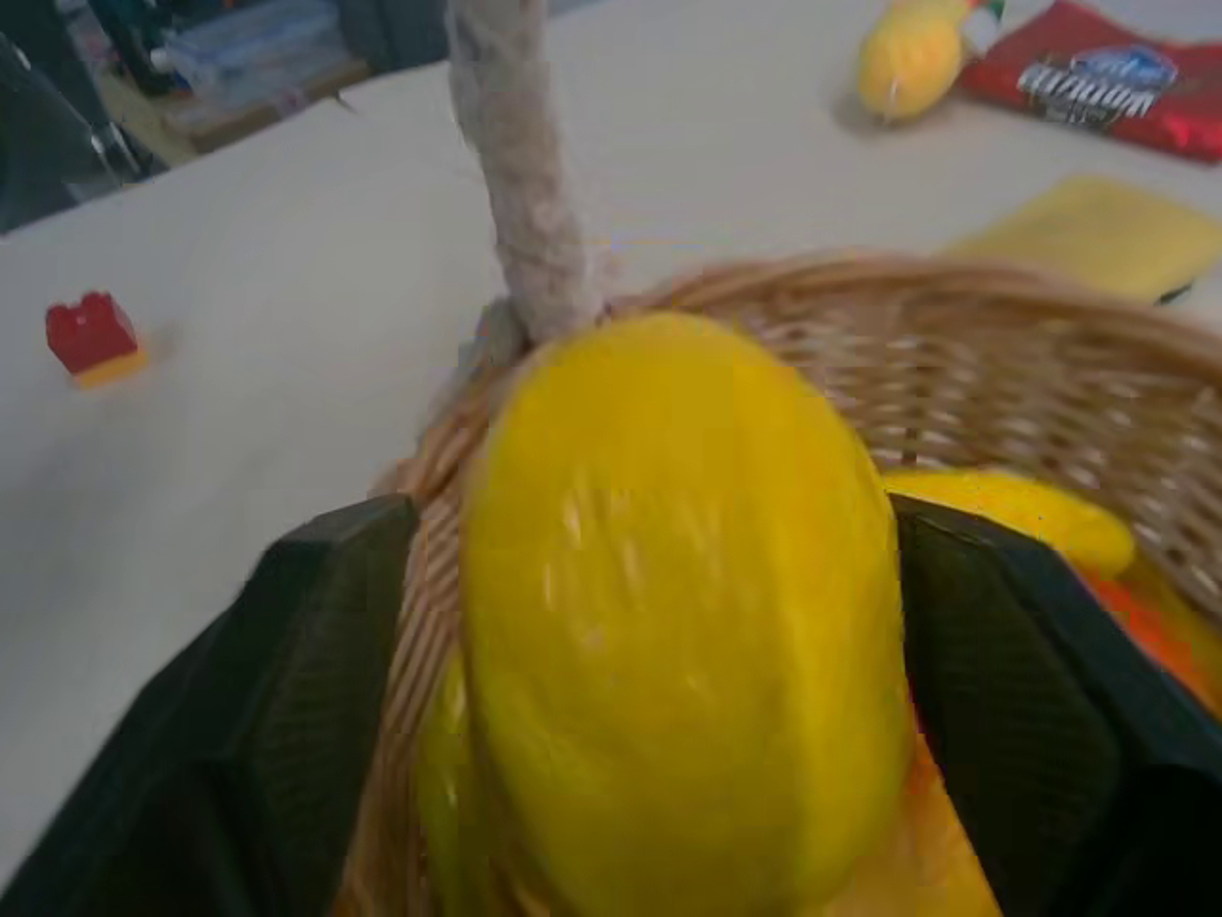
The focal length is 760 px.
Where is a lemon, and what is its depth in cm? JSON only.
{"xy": [684, 635], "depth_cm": 6.9}
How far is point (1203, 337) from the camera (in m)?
0.163
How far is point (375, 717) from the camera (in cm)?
7.7
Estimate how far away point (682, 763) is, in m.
0.068
